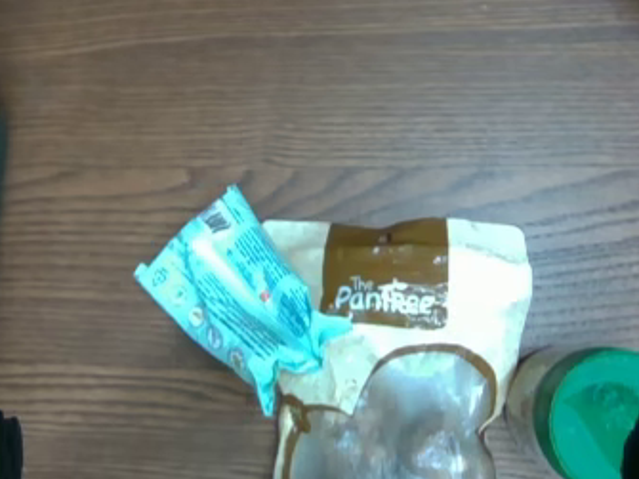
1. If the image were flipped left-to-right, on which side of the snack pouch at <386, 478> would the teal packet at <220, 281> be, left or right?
right
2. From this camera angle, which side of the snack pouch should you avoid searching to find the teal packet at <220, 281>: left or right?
right
